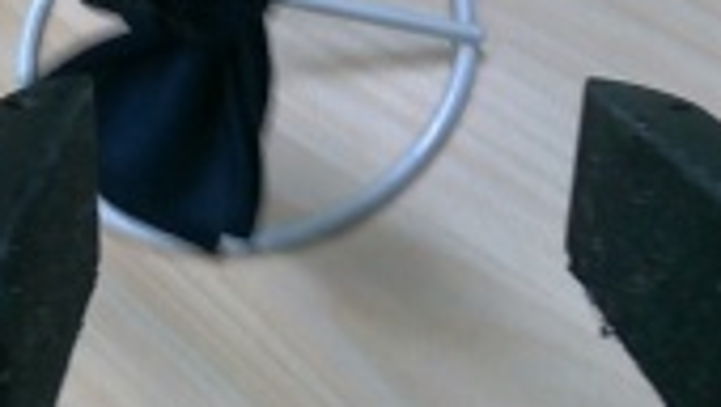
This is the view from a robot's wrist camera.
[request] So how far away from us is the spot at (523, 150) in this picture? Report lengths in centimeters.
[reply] 24.6 centimeters
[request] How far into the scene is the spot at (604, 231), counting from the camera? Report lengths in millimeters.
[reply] 100 millimeters
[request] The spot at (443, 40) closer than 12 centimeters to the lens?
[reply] No
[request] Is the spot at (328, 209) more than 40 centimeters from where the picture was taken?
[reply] No
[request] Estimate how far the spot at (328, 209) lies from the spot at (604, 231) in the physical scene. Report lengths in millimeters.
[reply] 146 millimeters
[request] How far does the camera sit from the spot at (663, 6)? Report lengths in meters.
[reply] 0.259 meters
